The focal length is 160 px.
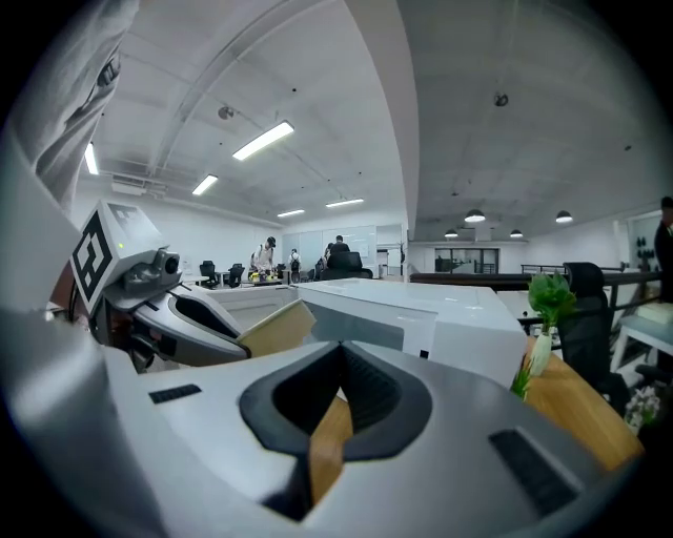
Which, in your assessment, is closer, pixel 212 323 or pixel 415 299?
pixel 212 323

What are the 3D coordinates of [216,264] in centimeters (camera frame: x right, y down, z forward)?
(-394.0, 0.0, 422.2)

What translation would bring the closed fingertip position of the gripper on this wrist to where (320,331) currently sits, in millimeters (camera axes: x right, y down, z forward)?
(-61, 160, 371)

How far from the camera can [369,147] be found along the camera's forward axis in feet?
9.749

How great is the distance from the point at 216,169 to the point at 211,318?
496.5 centimetres

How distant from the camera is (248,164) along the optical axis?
10.550ft

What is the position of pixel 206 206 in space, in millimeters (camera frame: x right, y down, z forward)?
(-4159, -1783, 3858)

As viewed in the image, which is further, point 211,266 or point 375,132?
point 211,266

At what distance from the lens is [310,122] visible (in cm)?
225.5

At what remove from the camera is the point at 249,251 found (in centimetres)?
509.5

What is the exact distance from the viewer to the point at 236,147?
8.336ft

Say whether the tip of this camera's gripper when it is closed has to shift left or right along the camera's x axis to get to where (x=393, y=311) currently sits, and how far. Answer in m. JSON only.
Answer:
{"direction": "right", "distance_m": 0.077}

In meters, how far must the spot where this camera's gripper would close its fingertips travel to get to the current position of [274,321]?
0.093

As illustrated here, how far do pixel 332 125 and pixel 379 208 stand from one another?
3.174m

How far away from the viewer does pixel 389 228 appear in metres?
5.070

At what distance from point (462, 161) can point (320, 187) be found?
12.861 ft

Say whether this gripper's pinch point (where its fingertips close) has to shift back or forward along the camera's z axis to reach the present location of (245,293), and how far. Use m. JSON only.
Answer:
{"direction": "forward", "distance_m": 0.199}

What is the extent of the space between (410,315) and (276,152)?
4096 millimetres

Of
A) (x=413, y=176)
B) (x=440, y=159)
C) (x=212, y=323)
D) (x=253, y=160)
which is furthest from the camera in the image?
(x=253, y=160)

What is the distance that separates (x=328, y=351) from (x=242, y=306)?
292 millimetres

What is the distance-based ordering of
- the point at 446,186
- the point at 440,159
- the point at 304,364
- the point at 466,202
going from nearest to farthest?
the point at 304,364
the point at 440,159
the point at 446,186
the point at 466,202

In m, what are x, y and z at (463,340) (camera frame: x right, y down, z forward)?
(0.114, 0.072, 0.119)

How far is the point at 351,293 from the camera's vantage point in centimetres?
28.3

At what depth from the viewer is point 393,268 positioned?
4.971m

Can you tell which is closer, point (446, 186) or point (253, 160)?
point (253, 160)

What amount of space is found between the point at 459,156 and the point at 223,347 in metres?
4.105

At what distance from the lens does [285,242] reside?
226.26 inches
